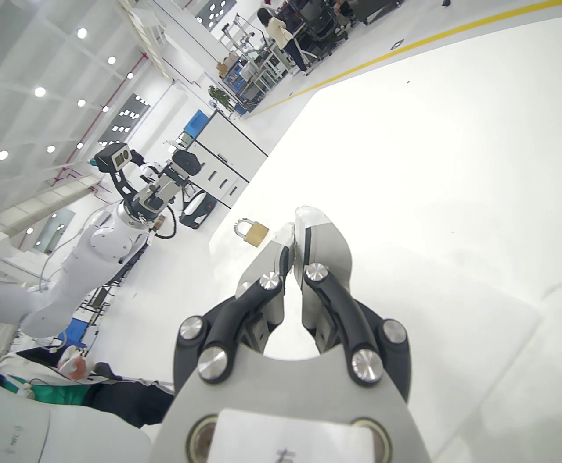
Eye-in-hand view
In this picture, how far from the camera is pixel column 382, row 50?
Maybe 244.9 cm.
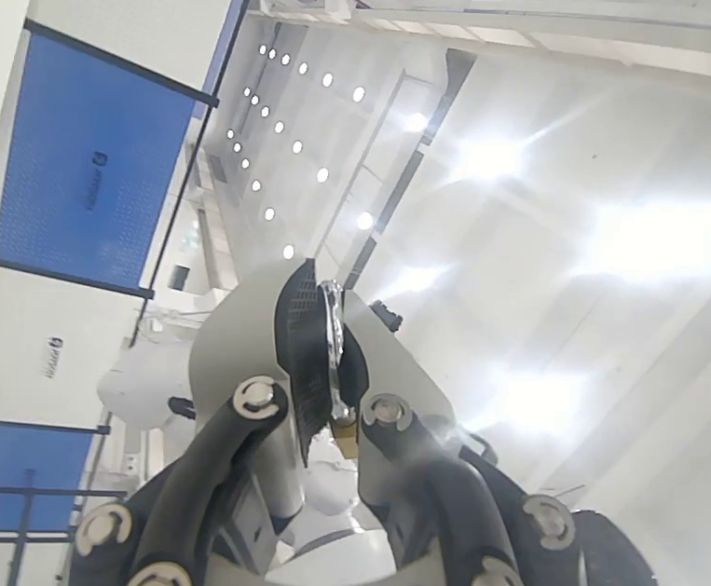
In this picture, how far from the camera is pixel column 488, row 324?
Maybe 568.4 cm.
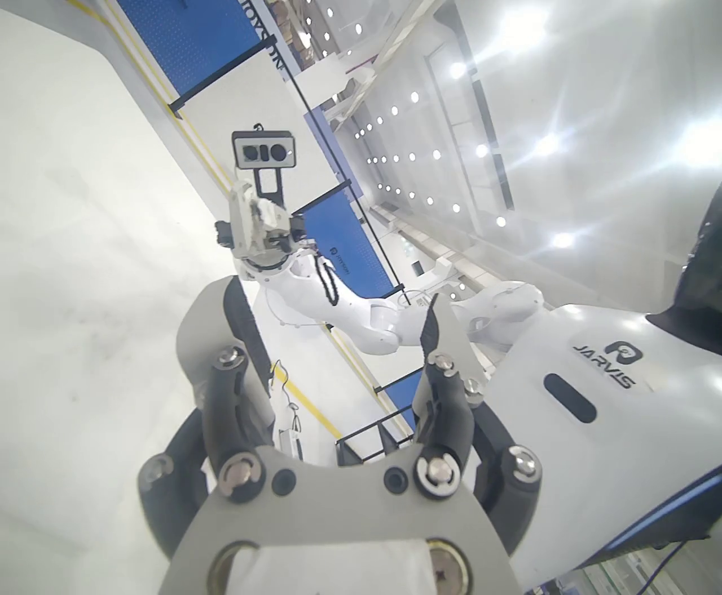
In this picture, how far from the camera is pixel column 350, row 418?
Maybe 285.4 cm.
